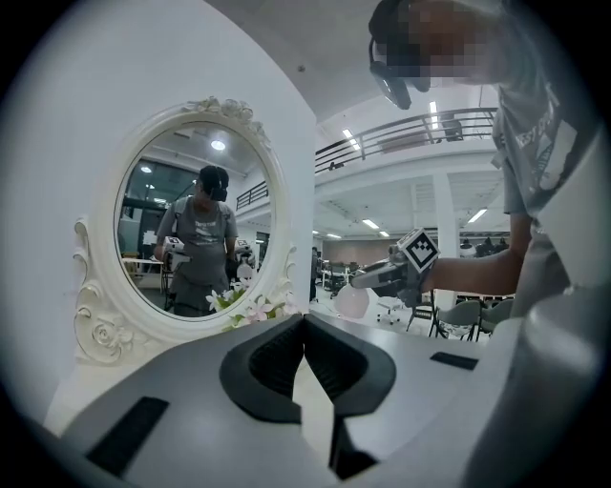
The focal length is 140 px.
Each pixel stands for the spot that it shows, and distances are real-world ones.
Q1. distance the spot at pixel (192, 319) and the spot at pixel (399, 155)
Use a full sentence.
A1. The Euclidean distance from the spot at pixel (192, 319) to the spot at pixel (399, 155) measures 2.84 m.

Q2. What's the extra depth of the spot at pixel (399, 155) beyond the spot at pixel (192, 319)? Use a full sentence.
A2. The spot at pixel (399, 155) is more remote from the camera than the spot at pixel (192, 319) by 1.52 m.

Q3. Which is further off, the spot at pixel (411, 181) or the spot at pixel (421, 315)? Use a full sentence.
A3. Seen from the camera, of the spot at pixel (411, 181) and the spot at pixel (421, 315) the further one is the spot at pixel (421, 315).

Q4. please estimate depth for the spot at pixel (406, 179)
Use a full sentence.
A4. The camera is separated from the spot at pixel (406, 179) by 1.85 m.

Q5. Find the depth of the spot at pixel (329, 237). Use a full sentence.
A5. The spot at pixel (329, 237) lies at roughly 4.86 m from the camera.

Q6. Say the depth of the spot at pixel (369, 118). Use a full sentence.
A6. The z-distance from the camera to the spot at pixel (369, 118) is 3.01 m.

